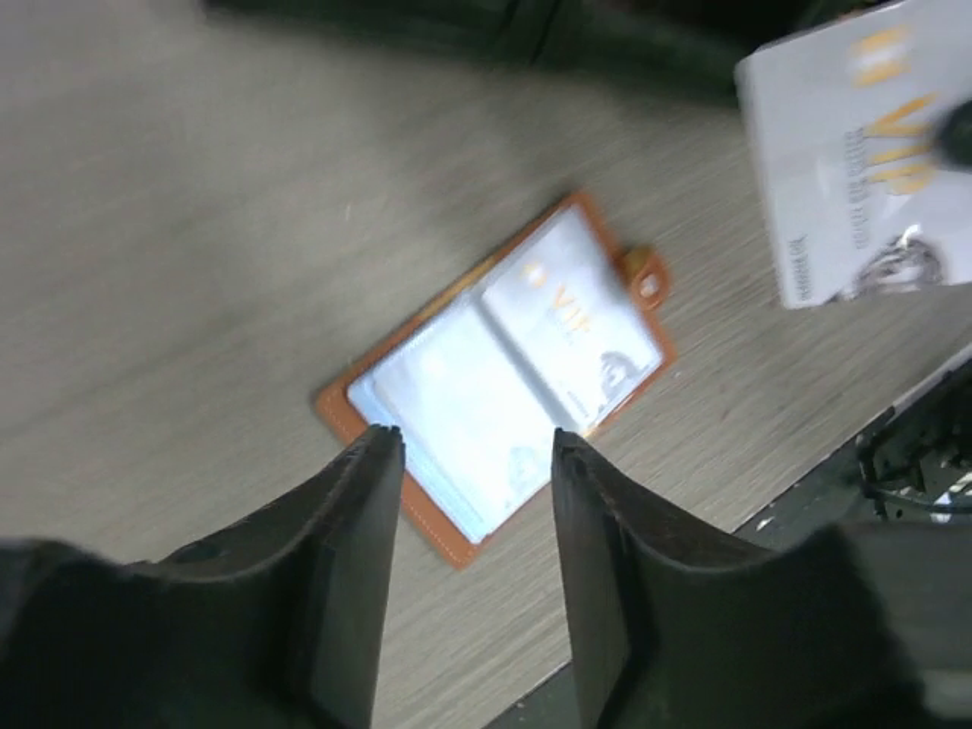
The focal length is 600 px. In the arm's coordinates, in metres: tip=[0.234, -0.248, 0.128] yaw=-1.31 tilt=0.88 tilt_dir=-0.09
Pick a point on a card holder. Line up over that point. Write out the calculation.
Card holder: pixel (640, 269)
Going straight down, the gripper lands at: (376, 394)
Error right in the image ≈ 0.120 m
Error up in the image ≈ 0.055 m
Image right, in the arm's axes = (cos(yaw), sin(yaw)) = (cos(-1.31), sin(-1.31)) = (0.258, -0.966)
Image up, in the arm's axes = (-sin(yaw), cos(yaw)) = (0.966, 0.258)
Move = error right * image right + error up * image up = 0.120 * (0.258, -0.966) + 0.055 * (0.966, 0.258) = (0.084, -0.102) m
New position = tip + move = (0.234, -0.248) + (0.084, -0.102) = (0.318, -0.350) m
Distance to move = sqrt(0.084^2 + (-0.102)^2) = 0.132 m
Lined up to begin with (within 0.02 m)? 0.132 >= 0.02, so no
